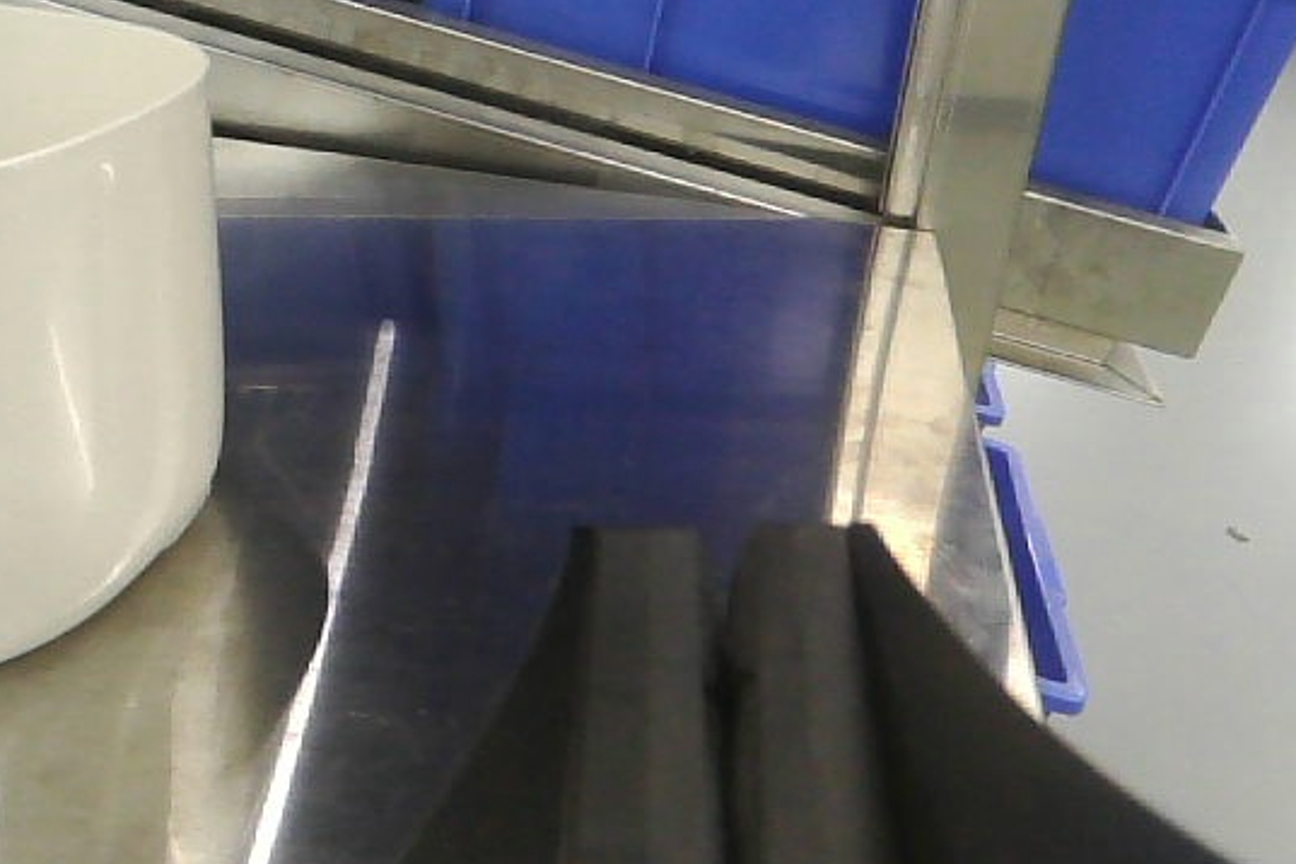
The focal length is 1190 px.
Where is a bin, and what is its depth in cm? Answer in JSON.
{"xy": [59, 327], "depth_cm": 23.1}
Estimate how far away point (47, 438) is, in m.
0.24
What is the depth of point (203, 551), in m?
0.30
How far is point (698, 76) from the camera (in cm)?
63.5
